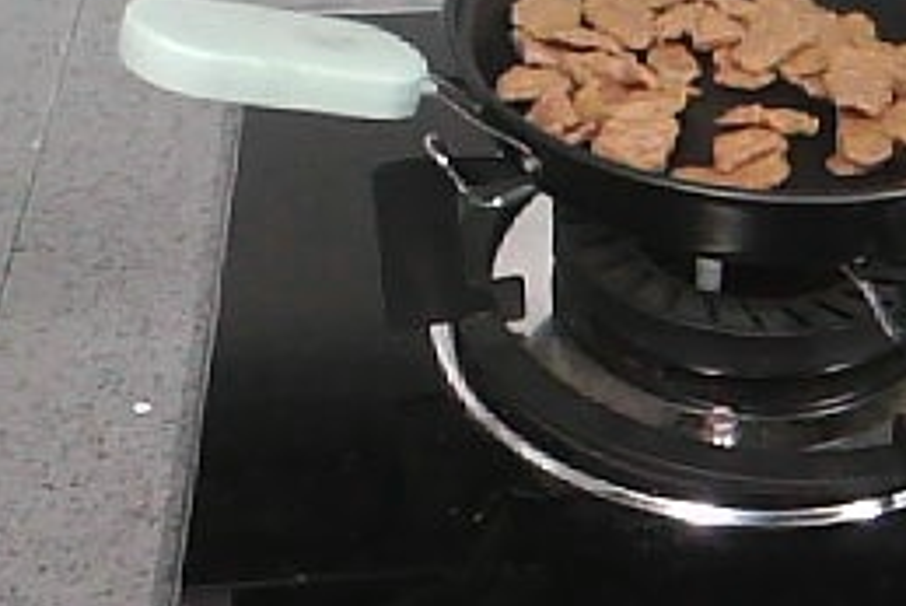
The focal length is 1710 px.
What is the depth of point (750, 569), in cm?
40.4
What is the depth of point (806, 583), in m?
0.401
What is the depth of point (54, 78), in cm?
55.8
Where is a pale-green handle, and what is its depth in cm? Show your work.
Pixel: (201, 47)
Edges: (119, 36), (427, 80)
Size in the image = √((427 − 119)² + (80 − 36)²) = 311 px
Actual size ≈ 6.3 cm
Distance = focal length × actual size ÷ size in the image = 1710 × 6.3 ÷ 311 = 34.6 cm
